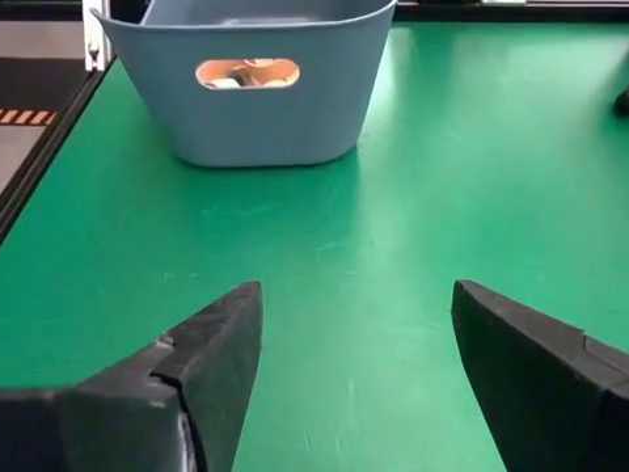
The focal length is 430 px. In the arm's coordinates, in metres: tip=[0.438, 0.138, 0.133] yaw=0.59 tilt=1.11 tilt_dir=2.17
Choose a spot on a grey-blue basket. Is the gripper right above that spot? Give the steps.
Grey-blue basket: at (292, 125)
Where the gripper would land: (343, 455)
Offset right in the picture ~ -0.027 m
Offset up in the picture ~ 0.190 m
Picture right, in the arm's axes = (cos(yaw), sin(yaw)) = (cos(0.59), sin(0.59)) = (0.831, 0.556)
Picture up, in the arm's axes = (-sin(yaw), cos(yaw)) = (-0.556, 0.831)
Move = offset right * picture right + offset up * picture up = -0.027 * (0.831, 0.556) + 0.190 * (-0.556, 0.831) = (-0.128, 0.143) m
New position = tip + move = (0.438, 0.138) + (-0.128, 0.143) = (0.310, 0.281) m
Length of the move = sqrt((-0.128)**2 + 0.143**2) = 0.192 m
Lined up (within 0.02 m)? 0.192 >= 0.02, so no
